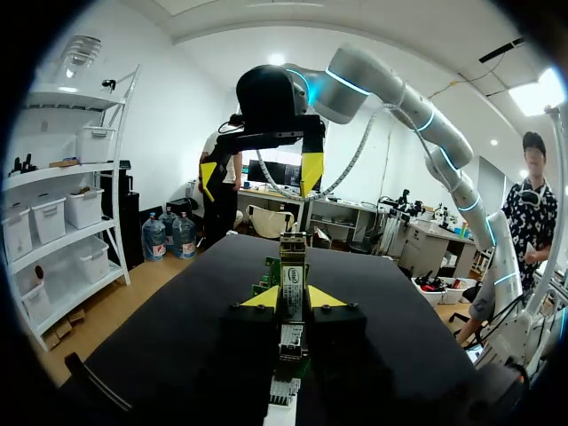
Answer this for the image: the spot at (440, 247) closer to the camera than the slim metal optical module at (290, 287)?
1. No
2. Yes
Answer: 1
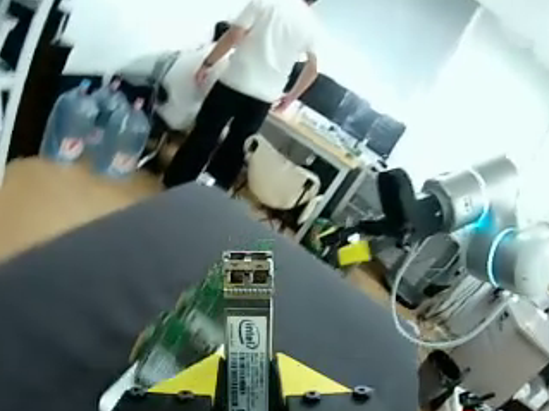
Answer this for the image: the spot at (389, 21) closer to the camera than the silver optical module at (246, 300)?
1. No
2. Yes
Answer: 1
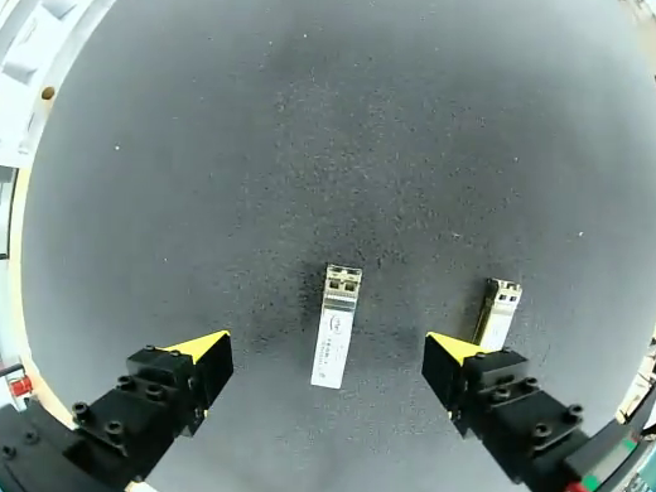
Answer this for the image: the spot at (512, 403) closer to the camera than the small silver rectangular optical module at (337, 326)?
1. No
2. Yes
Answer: 2
